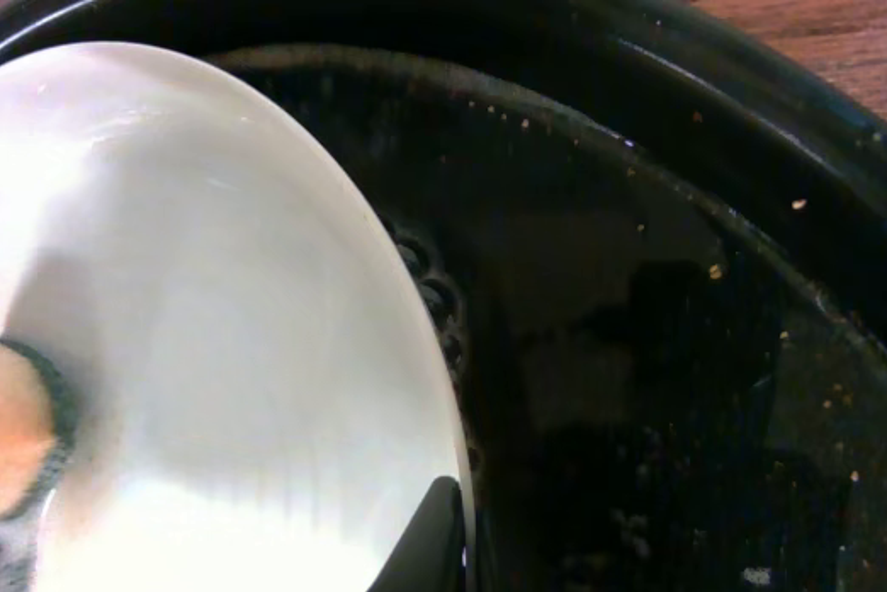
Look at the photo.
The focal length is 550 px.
* **in-plane offset from the tool axis to the white plate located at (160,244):** 7.2 centimetres left / 3.1 centimetres up
* **the white plate forward separation from fingertips along the gripper's axis:** 5.0 centimetres
